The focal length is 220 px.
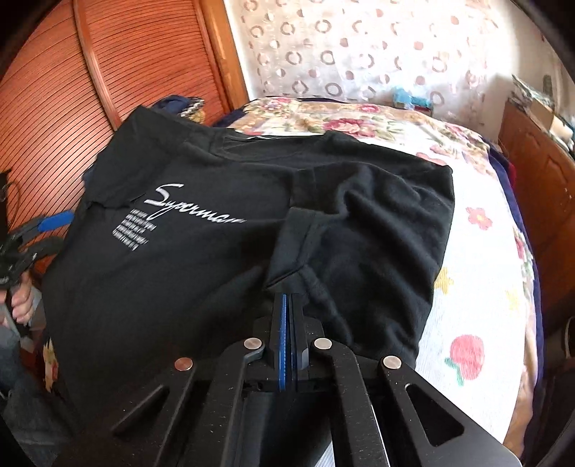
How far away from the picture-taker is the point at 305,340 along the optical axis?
82 mm

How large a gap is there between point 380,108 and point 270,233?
1272 millimetres

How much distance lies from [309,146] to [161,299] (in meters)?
0.244

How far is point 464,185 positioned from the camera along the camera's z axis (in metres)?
0.190

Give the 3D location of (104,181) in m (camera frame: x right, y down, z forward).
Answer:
(-0.306, -0.107, 0.273)

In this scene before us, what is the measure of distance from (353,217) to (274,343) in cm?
11.9

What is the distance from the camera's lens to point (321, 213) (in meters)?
0.160

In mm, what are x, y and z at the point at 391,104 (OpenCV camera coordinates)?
(891, -1201, 1483)

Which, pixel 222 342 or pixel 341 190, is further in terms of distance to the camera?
pixel 341 190

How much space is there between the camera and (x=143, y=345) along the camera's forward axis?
136mm

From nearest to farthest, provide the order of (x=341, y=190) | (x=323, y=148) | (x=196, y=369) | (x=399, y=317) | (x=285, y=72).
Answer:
(x=196, y=369) → (x=399, y=317) → (x=341, y=190) → (x=323, y=148) → (x=285, y=72)

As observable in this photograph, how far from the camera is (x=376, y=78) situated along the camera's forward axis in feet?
4.493

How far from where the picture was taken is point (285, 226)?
15.7 cm

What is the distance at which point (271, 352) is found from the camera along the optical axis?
0.247 feet

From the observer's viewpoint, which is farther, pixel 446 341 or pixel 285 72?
pixel 285 72

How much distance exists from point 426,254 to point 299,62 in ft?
7.093

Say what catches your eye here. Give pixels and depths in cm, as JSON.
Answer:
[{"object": "bed", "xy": [478, 273], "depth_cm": 13.6}]

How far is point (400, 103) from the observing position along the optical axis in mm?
1302
